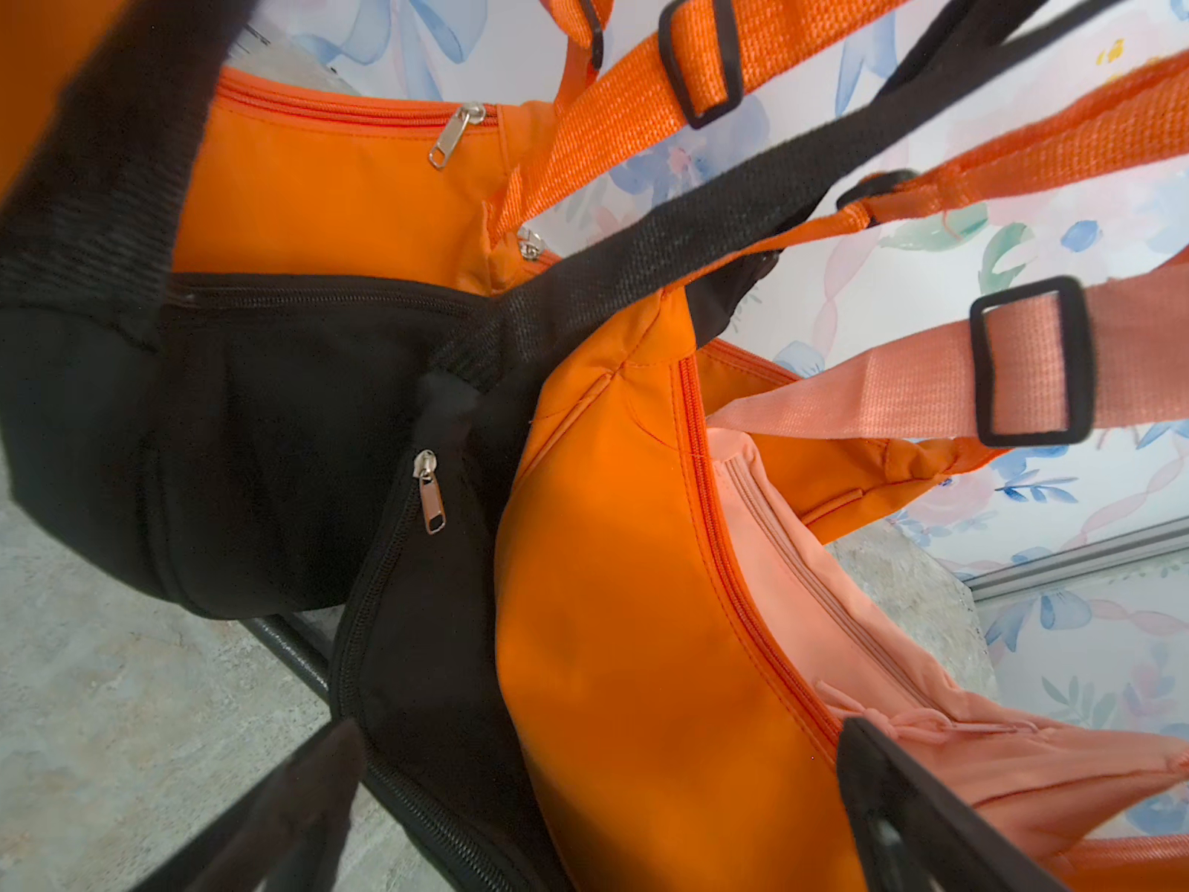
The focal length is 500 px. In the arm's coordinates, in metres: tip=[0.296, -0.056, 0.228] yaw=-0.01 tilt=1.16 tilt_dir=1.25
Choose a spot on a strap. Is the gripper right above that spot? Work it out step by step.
Strap: pixel (1188, 373)
Where the gripper would land: (341, 786)
Gap right in the picture ≈ 0.131 m
Gap up in the picture ≈ 0.084 m
Picture right, in the arm's axes = (cos(yaw), sin(yaw)) = (cos(-0.01), sin(-0.01)) = (1.000, -0.010)
Picture up, in the arm's axes = (-sin(yaw), cos(yaw)) = (0.010, 1.000)
Move = gap right · picture right + gap up · picture up = 0.131 · (1.000, -0.010) + 0.084 · (0.010, 1.000) = (0.132, 0.083) m
New position = tip + move = (0.296, -0.056) + (0.132, 0.083) = (0.428, 0.027) m
Distance to move = √(0.132² + 0.083²) = 0.156 m
Lined up (within 0.02 m)? 0.156 ≥ 0.02, so no
